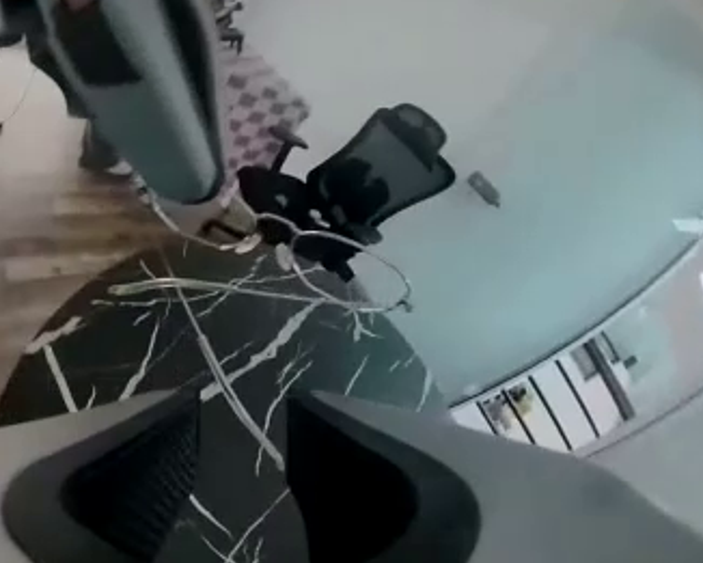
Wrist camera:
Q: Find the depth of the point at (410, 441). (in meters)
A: It's 0.081 m away.
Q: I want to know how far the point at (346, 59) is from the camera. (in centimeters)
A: Its depth is about 176.9 cm.
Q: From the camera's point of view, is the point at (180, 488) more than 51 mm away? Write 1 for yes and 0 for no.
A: 1
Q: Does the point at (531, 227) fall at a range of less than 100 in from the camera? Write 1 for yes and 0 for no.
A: 1
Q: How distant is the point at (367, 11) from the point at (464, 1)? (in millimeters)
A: Around 593 mm, point to point.
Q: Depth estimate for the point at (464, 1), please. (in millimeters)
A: 1408 mm or so.
